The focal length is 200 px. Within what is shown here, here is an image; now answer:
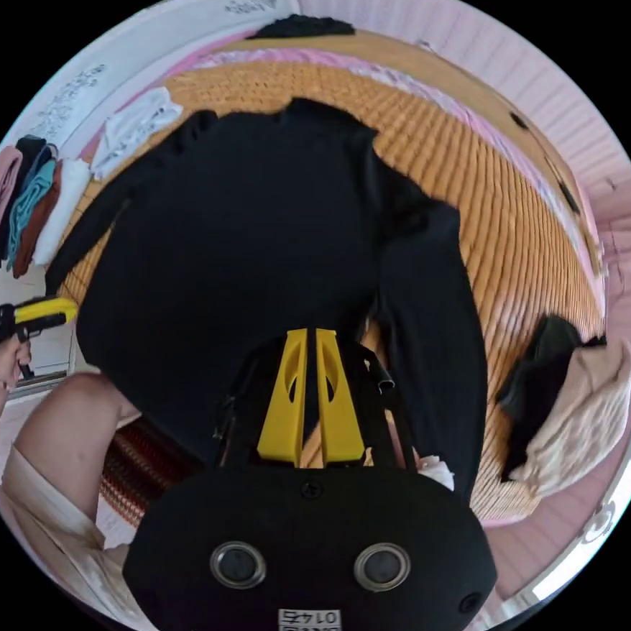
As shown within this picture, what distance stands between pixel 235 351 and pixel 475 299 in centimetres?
30.9

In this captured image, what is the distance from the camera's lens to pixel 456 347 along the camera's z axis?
21.1 centimetres

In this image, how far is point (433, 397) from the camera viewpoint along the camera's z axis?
205 mm

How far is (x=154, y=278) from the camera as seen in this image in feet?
0.674

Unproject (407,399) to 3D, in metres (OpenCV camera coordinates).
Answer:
(0.107, 0.095, 0.206)

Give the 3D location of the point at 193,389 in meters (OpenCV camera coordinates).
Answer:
(-0.146, 0.086, 0.204)

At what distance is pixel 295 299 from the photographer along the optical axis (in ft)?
0.690

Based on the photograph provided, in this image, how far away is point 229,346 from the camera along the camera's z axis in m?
0.206

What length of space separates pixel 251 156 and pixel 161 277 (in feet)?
0.640

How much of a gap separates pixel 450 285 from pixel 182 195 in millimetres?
366

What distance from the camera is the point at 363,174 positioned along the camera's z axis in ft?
0.725

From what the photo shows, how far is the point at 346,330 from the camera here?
0.211 m

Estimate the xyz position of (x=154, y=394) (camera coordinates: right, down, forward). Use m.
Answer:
(-0.217, 0.103, 0.205)

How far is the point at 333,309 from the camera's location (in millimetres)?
211

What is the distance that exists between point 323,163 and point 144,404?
1.344 feet

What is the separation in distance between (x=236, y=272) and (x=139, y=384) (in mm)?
211

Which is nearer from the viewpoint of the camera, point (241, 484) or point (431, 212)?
point (241, 484)

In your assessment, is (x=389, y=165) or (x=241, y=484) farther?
(x=389, y=165)

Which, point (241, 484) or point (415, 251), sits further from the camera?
point (415, 251)

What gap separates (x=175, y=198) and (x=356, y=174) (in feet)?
0.783

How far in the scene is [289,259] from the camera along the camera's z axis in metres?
0.212
